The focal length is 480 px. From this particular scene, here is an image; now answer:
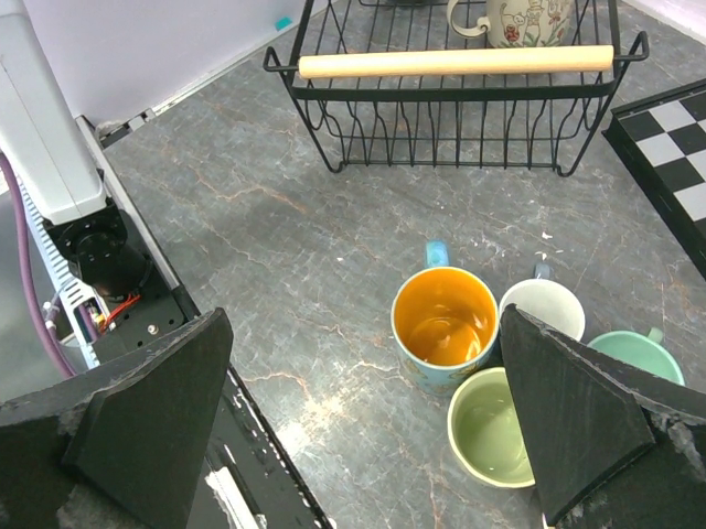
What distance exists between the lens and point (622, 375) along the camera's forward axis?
8.9cm

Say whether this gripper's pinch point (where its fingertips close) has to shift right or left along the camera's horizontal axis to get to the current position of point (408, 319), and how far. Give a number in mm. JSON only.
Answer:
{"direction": "right", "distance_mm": 46}

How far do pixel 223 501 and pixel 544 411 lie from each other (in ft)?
1.370

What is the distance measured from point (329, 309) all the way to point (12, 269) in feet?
1.385

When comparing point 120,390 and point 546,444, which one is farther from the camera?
point 546,444

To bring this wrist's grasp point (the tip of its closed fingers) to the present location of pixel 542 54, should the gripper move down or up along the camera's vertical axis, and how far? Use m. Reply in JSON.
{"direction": "up", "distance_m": 0.179}

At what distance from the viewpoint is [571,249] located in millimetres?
498

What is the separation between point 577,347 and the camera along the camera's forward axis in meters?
0.105

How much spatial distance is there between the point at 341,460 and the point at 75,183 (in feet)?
1.123

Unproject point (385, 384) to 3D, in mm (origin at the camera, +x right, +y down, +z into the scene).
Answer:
(33, 118, 470)

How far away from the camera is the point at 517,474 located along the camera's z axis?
382mm

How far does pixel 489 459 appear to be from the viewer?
0.423 metres

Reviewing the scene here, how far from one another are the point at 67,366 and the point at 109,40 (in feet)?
1.479

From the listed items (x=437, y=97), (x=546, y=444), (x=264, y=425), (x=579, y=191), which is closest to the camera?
(x=546, y=444)

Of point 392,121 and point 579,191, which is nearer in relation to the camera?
point 579,191

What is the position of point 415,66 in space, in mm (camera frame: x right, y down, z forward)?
(51, -161, 385)

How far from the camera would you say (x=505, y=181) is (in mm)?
550

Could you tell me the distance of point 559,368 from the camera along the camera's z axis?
0.102 m

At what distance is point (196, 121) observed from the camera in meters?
0.679

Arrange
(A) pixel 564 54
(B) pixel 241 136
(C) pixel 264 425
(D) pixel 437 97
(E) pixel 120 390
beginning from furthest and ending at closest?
(B) pixel 241 136, (C) pixel 264 425, (D) pixel 437 97, (A) pixel 564 54, (E) pixel 120 390

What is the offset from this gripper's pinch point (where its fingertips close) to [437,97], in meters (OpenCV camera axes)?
(0.074, -0.169, 0.282)

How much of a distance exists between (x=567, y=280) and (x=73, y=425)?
1.606 ft

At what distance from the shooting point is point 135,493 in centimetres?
9.0

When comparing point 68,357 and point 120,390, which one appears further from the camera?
point 68,357

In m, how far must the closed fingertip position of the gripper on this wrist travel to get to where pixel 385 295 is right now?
0.364

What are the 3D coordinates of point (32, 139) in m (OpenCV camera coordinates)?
(-0.247, -0.097, 0.374)

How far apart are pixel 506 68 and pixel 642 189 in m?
0.256
